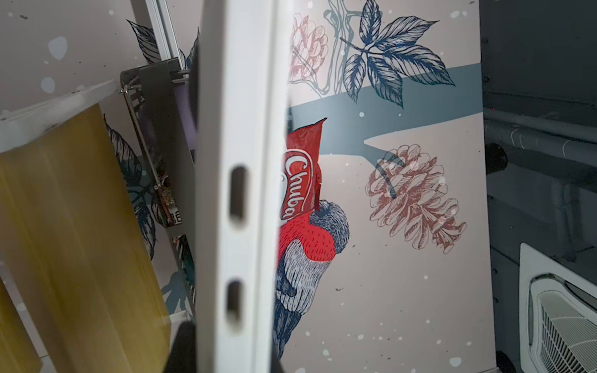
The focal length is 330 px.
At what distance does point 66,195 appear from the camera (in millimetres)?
206

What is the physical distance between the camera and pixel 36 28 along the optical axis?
0.427 m

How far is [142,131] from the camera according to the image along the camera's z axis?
1.200ft

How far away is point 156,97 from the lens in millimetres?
356

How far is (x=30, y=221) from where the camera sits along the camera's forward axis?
16.2 cm

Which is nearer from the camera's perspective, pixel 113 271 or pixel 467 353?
pixel 113 271

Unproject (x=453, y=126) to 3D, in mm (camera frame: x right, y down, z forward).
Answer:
(274, -108, 679)

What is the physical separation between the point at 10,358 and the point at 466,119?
2.526 ft

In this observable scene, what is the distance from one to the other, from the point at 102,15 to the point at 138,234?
0.341 m

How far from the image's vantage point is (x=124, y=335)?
26.5cm

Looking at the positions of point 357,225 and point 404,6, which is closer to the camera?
point 404,6

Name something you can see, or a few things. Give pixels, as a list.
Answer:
- laptop [241,116]

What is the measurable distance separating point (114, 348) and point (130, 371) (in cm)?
3.4

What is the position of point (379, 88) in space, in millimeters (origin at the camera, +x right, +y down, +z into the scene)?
(136, -164, 622)

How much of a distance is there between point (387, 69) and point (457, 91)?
0.448ft

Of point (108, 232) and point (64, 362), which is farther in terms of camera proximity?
point (108, 232)

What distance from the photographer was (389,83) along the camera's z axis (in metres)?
0.623

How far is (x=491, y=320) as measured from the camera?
0.847 m
